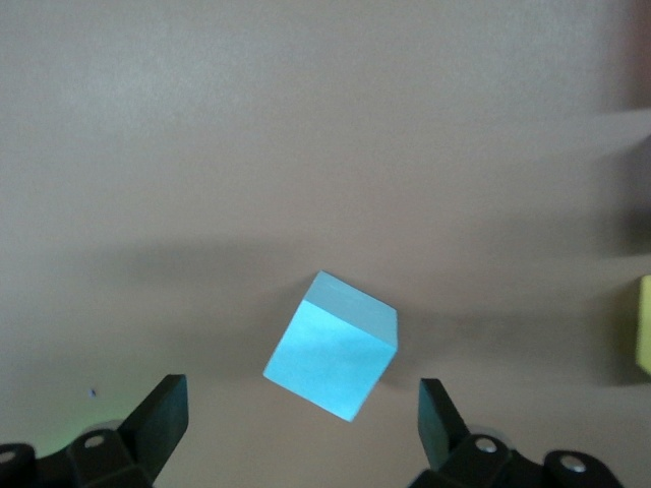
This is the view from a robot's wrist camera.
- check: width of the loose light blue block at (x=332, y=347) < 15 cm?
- yes
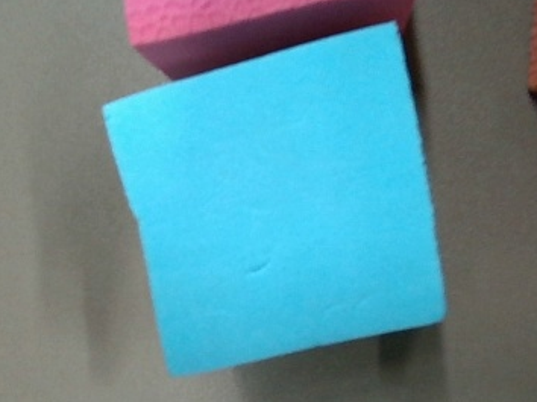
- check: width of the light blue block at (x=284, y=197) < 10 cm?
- yes
